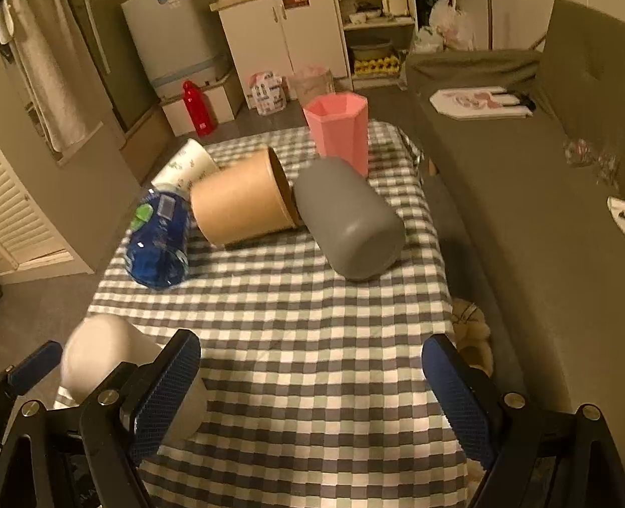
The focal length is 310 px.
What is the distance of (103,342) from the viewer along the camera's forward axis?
0.149m

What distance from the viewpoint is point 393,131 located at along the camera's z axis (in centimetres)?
42.4

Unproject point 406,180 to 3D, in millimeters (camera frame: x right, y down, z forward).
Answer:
(111, -87, 345)

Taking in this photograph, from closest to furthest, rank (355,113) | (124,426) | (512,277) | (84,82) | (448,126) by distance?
1. (124,426)
2. (355,113)
3. (512,277)
4. (448,126)
5. (84,82)

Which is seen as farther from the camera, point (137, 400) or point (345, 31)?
point (345, 31)

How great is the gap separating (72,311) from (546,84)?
6.744ft

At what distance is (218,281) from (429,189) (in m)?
0.974

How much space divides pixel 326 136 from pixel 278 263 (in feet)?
0.458

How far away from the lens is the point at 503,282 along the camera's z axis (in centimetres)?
54.4

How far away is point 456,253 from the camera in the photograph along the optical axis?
2.840ft

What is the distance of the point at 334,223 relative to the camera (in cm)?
24.0

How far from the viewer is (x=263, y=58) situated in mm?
1631

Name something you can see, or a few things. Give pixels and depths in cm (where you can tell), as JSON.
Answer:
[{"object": "white cup", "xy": [96, 355], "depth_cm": 14.4}, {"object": "sofa", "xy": [587, 213]}]

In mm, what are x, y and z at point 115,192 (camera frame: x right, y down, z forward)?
(-1001, -309, 1322)

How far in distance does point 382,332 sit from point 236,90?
2.067 metres

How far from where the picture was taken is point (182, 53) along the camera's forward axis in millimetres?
1472

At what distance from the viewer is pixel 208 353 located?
24.8 centimetres

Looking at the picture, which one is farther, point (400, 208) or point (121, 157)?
point (121, 157)
